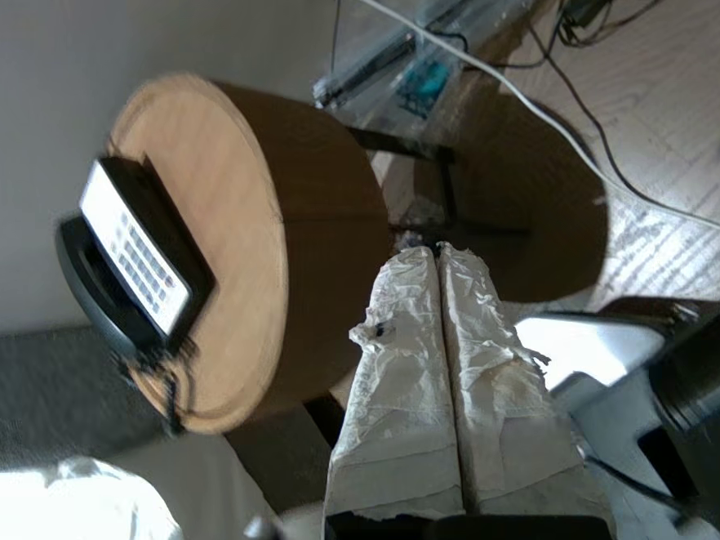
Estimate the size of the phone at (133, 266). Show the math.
Physical span ≈ 21.0 cm
Edges: (86, 183), (179, 348)
Span in pixels = √((179 − 86)² + (348 − 183)²) = 189 px
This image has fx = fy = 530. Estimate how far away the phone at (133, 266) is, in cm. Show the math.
Distance = focal length × physical span / span in pixels = 530 × 21.0 / 189 = 58.9 cm
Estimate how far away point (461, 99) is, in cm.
101.2
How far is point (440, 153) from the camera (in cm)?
99.4
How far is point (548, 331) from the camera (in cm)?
67.1
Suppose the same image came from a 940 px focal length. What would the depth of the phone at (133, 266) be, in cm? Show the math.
Distance = focal length × physical span / span in pixels = 940 × 21.0 / 189 = 104.4 cm
